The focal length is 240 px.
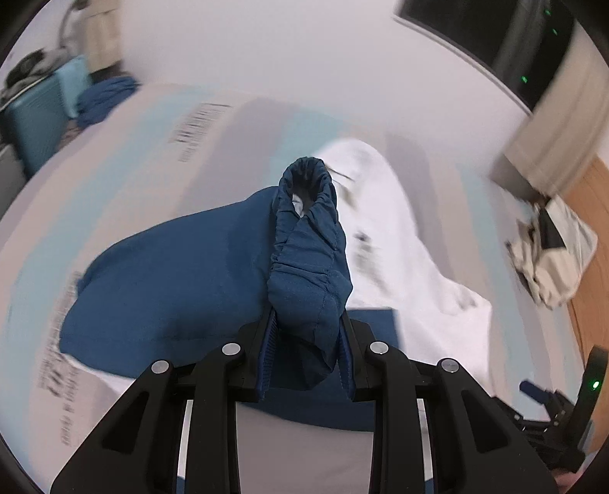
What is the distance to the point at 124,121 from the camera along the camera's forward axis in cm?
46.7

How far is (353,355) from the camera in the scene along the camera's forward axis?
0.244 feet

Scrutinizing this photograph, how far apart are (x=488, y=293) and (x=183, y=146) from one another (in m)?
0.795

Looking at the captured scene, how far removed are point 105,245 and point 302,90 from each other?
674mm

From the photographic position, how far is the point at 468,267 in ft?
1.478

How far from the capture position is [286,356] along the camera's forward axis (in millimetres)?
108

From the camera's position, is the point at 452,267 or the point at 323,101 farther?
the point at 323,101

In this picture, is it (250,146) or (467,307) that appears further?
(250,146)

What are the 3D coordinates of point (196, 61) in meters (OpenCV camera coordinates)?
(-0.351, -0.610, 0.531)

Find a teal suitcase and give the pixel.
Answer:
(32,123)

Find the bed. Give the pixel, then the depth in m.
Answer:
(213, 142), 0.484 m

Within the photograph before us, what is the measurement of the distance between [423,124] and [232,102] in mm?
625

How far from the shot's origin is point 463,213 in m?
0.562

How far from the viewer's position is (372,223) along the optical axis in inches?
16.28

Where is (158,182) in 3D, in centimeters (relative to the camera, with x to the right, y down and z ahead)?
(-29.0, -13.0, 39.2)

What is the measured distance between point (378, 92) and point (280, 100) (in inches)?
12.47

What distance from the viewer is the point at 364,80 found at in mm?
575

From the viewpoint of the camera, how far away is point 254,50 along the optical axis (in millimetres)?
518

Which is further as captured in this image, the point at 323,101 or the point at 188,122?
the point at 323,101
